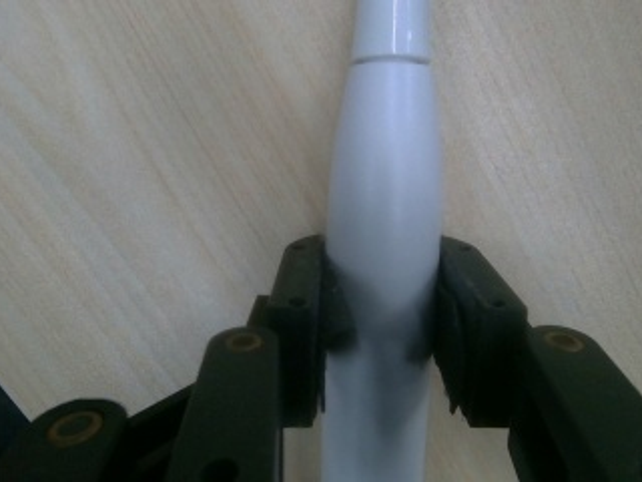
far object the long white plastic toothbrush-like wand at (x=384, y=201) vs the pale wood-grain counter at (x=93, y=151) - the pale wood-grain counter
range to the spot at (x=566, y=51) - 3.8 in
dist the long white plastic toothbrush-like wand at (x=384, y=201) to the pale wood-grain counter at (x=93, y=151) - 2.9 in
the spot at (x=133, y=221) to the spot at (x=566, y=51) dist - 4.4 in
